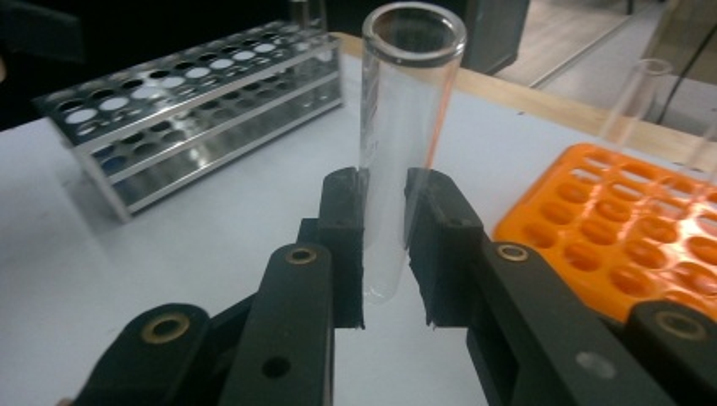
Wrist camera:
depth gap point (629, 239) vs point (388, 32)	12 cm.
distant one of point (186, 149), point (624, 247)	Point (186, 149).
greater camera distance (point (565, 114), point (85, 283))	Point (565, 114).
d(point (565, 114), point (624, 247))	28 cm.
Euclidean distance point (186, 149) to point (388, 32)	28 cm.
camera range to point (611, 44)	225 cm.
